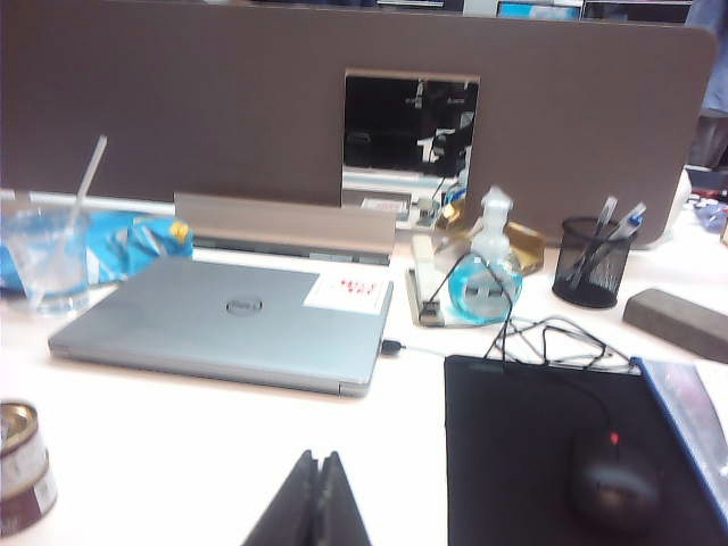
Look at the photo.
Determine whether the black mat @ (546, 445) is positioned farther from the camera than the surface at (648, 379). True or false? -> False
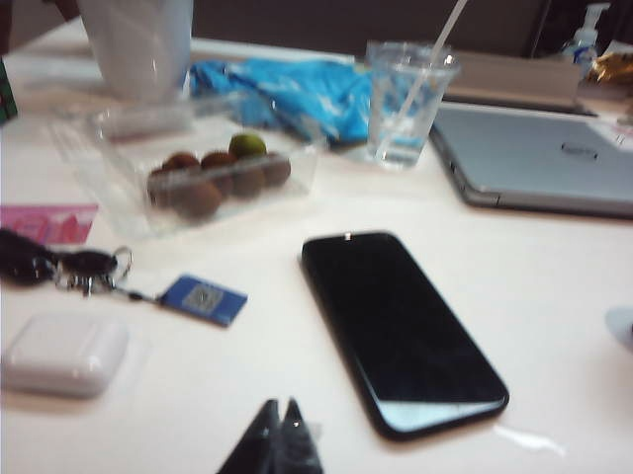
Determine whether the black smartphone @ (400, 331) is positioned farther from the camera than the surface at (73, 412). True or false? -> True
